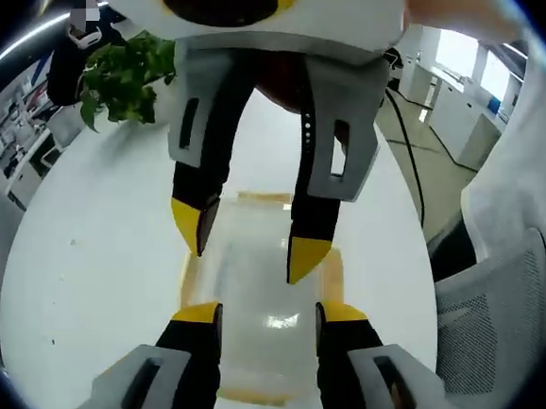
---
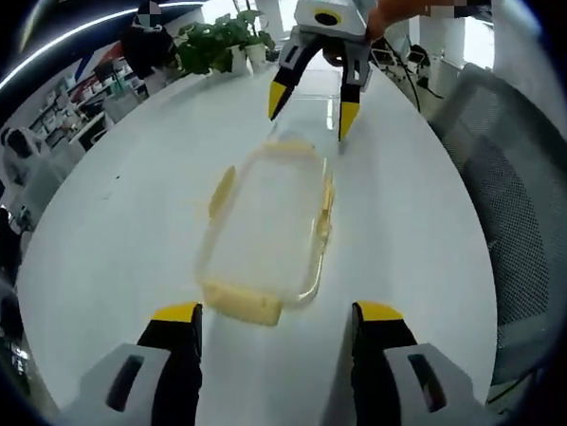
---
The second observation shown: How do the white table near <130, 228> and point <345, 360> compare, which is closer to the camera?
Point <345, 360>.
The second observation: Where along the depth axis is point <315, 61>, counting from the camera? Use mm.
662 millimeters.
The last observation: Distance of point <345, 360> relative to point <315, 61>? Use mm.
931 millimeters.
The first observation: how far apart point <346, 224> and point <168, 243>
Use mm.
244 millimeters.
